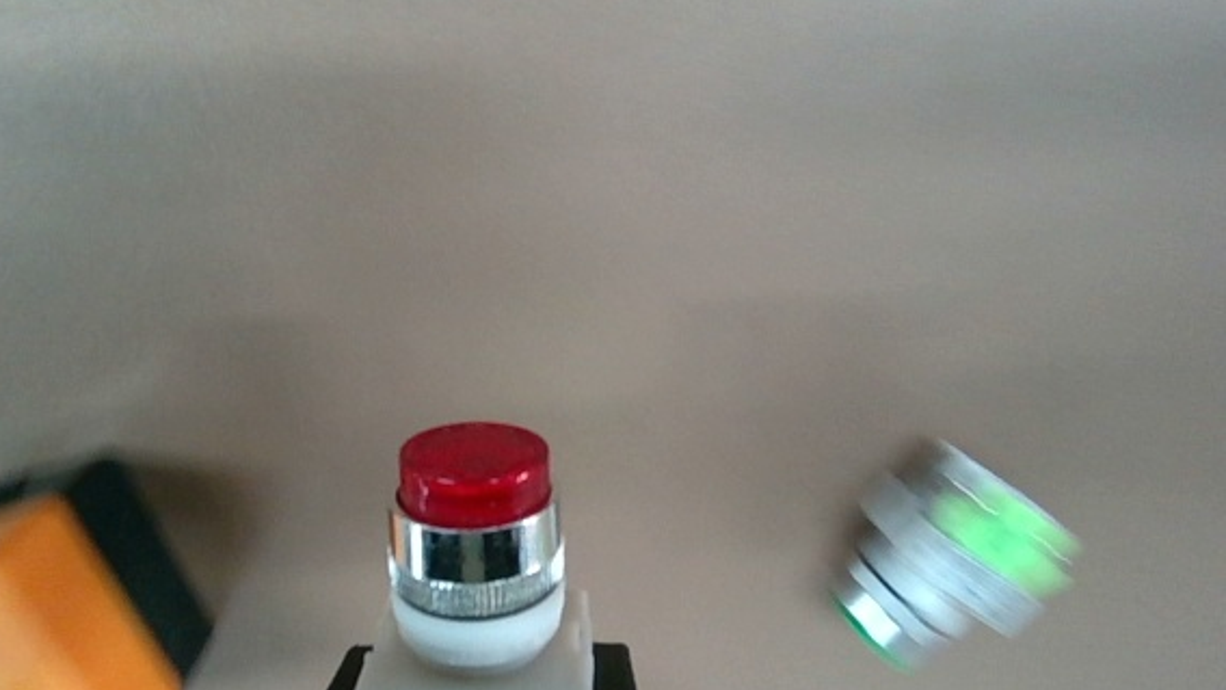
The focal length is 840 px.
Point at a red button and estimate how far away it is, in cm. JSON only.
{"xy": [470, 474], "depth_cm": 12.7}
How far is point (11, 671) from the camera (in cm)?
21.5
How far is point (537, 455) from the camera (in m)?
0.14
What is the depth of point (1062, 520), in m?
0.27
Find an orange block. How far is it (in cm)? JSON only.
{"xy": [7, 673], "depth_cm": 21.6}
